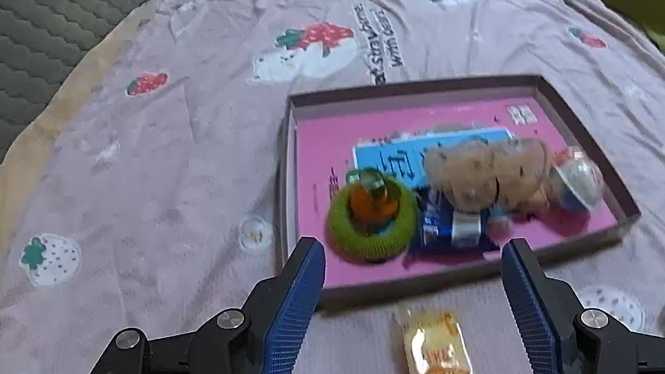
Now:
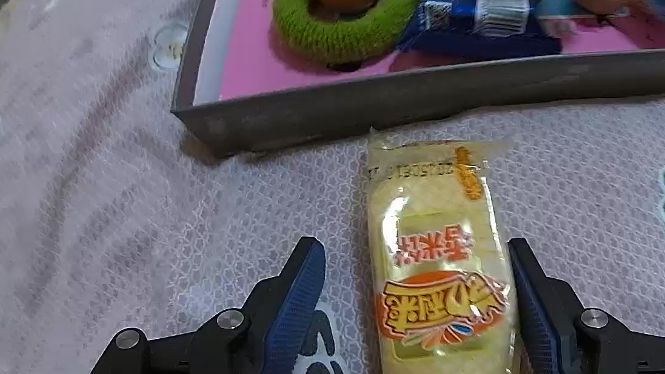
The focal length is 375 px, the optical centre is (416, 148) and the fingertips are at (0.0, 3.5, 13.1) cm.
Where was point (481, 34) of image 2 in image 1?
[455, 246]
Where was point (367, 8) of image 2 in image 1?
[387, 224]
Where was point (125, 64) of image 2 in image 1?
[225, 246]
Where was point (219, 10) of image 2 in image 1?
[288, 215]
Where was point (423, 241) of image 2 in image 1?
[432, 355]
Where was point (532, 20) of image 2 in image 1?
[483, 236]
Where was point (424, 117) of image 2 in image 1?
[424, 291]
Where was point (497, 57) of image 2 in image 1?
[464, 260]
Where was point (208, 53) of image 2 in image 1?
[290, 248]
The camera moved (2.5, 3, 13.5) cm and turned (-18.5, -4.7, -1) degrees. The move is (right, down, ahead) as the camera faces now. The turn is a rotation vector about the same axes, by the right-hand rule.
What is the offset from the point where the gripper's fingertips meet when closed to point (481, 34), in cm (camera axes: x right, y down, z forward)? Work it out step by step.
In image 1: (455, 246)
Lens distortion: too large to triangulate
Depth ≈ 14.9 cm
Right of the camera ≈ 2.7 cm
Down from the camera ≈ -4.7 cm
Offset = (right, down, depth) - fingertips = (2.7, -4.7, 14.9) - (0.0, 3.5, 13.1) = (2.7, -8.2, 1.8) cm
Is that point where the fingertips would close? no
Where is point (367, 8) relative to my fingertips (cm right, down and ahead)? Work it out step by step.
In image 1: (387, 224)
Lens distortion: too large to triangulate
Depth ≈ 17.1 cm
Right of the camera ≈ -2.4 cm
Down from the camera ≈ -6.7 cm
Offset = (right, down, depth) - fingertips = (-2.4, -6.7, 17.1) - (0.0, 3.5, 13.1) = (-2.4, -10.2, 4.0) cm
Is that point where the fingertips would close? no
